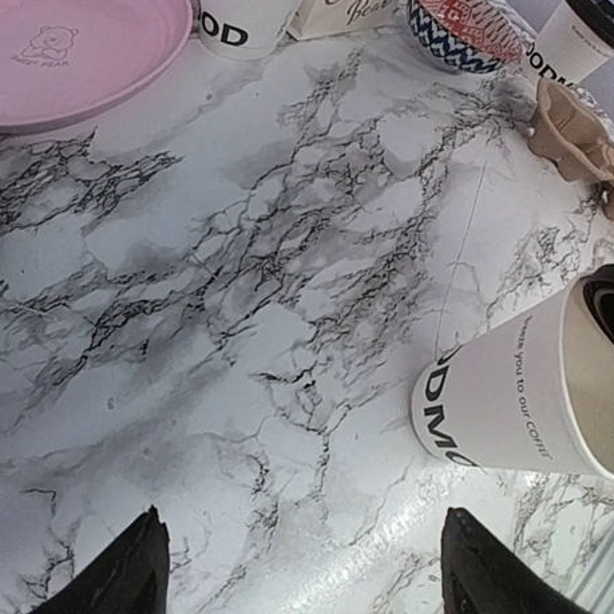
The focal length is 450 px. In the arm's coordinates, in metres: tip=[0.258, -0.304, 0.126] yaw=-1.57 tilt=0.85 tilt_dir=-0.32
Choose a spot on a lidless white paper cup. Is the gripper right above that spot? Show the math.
Lidless white paper cup: at (539, 396)
Spot straight below the gripper: (222, 499)
Offset right in the image ≈ 0.096 m
Offset up in the image ≈ 0.036 m
Image right, in the arm's axes = (cos(yaw), sin(yaw)) = (cos(-1.57), sin(-1.57)) = (0.001, -1.000)
Image up, in the arm's axes = (-sin(yaw), cos(yaw)) = (1.000, 0.001)
Move = offset right × image right + offset up × image up = 0.096 × (0.001, -1.000) + 0.036 × (1.000, 0.001) = (0.036, -0.096) m
Goal = tip + move = (0.258, -0.304) + (0.036, -0.096) = (0.294, -0.400) m
Distance to move = √(0.036² + (-0.096)²) = 0.103 m
Lined up (within 0.02 m)? 0.103 ≥ 0.02, so no
